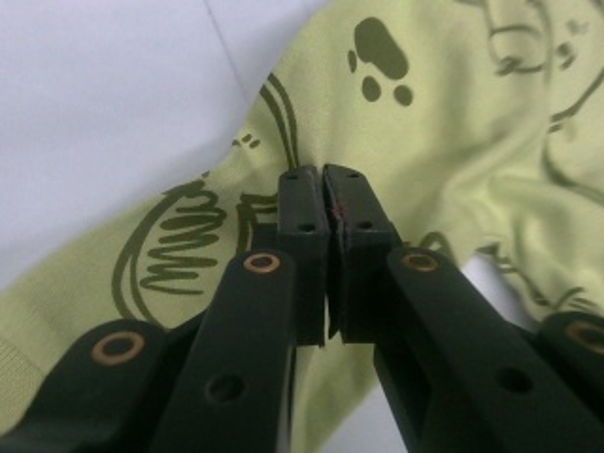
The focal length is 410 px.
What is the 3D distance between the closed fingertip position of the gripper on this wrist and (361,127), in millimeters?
29

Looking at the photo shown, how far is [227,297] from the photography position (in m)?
0.069

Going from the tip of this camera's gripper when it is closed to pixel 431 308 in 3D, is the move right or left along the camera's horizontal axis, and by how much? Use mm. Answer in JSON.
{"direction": "right", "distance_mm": 17}

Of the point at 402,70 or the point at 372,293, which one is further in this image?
the point at 402,70

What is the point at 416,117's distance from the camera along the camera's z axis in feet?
0.405

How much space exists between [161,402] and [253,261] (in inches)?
1.18

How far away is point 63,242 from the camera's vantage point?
104 millimetres

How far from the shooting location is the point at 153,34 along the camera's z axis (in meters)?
0.119

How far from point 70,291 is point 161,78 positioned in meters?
0.064

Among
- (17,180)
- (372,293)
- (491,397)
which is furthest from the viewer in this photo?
(17,180)

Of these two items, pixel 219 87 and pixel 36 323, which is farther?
pixel 219 87

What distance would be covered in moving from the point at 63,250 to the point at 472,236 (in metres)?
0.103

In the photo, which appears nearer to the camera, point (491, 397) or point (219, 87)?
point (491, 397)

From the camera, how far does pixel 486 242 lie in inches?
4.72

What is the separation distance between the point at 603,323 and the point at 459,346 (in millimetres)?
26

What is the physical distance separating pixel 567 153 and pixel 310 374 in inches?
4.15

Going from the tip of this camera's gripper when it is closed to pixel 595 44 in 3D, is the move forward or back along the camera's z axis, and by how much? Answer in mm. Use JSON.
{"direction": "forward", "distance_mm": 35}

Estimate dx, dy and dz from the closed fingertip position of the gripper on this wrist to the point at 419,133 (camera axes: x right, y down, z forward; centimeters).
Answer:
(3.2, -2.3, 1.5)

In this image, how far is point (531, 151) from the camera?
0.410 feet

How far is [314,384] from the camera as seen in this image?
0.105 m

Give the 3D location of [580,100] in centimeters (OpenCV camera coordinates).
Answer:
(9.1, -4.1, 13.5)

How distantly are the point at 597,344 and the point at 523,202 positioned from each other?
6.7 cm

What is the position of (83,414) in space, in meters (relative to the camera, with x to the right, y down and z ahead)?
(-0.027, 0.024, 0.051)

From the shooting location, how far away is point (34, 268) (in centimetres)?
9.9

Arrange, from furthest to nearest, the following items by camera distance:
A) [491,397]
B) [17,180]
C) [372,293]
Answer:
1. [17,180]
2. [372,293]
3. [491,397]

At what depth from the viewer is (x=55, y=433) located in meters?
0.048

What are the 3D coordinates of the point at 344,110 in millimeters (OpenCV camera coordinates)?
(12, -32, 115)
